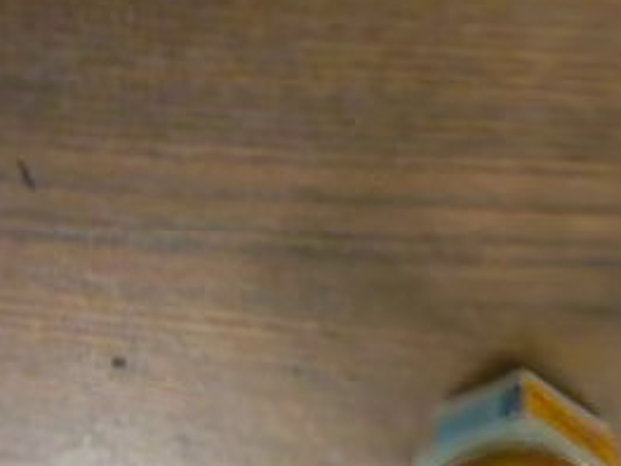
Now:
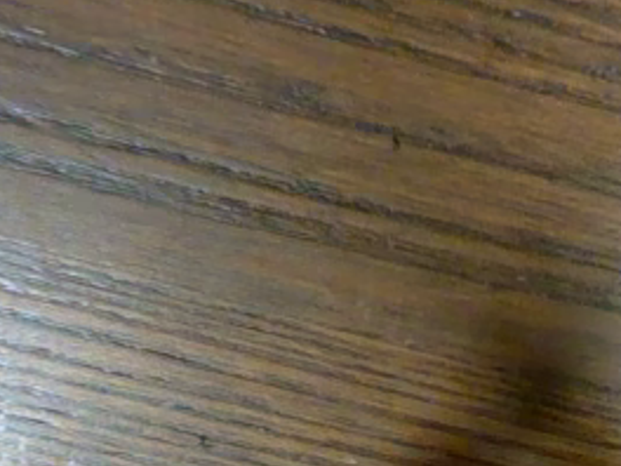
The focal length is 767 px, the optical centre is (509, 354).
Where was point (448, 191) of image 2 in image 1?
[395, 222]
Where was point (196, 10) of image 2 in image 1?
[269, 164]
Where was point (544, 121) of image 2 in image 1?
[433, 179]
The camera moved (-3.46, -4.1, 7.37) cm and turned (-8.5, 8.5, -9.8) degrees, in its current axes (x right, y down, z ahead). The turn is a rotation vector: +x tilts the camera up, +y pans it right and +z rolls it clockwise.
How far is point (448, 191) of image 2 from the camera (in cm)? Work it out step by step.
In image 1: (395, 222)
Lens distortion: small
Corrected for the turn = (395, 222) rotated by (8.5, -8.5, 9.8) degrees = (305, 65)
Parallax in x = 305 - 448 = -143 px
Pixels from centre = 305 - 509 = -204 px
Depth = (focal length * move right - pixels from centre * move ahead) / parallax = (767 * (-3.46) - (-204) * 7.37) / (-143) = (-2653.82 - (-1503.48)) / (-143) = -1150.34 / (-143) = 8.0 cm
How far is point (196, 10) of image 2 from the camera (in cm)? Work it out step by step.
In image 1: (269, 164)
Lens distortion: small
Corrected for the turn = (269, 164) rotated by (8.5, -8.5, 9.8) degrees = (171, -32)
Parallax in y = -32 - 10 = -42 px
Pixels from centre = -32 - 354 = -386 px
Depth = (focal length * move down - pixels from centre * move ahead) / parallax = (767 * (-4.1) - (-386) * 7.37) / (-42) = (-3144.7 - (-2844.82)) / (-42) = -299.88 / (-42) = 7.1 cm
